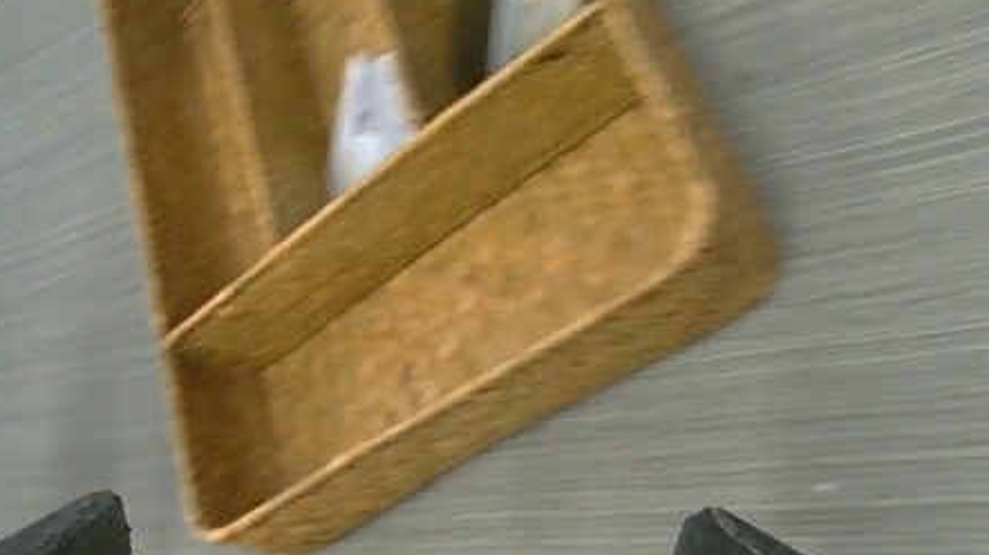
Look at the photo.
- Would the woven brown divided tray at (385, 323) remain out ahead of the end effector after it moves 300 mm forward?
- No
- Is the woven brown divided tray sitting left or right of the fingertips? Answer in a sentence.
- Measured against the claw, the woven brown divided tray lies left.
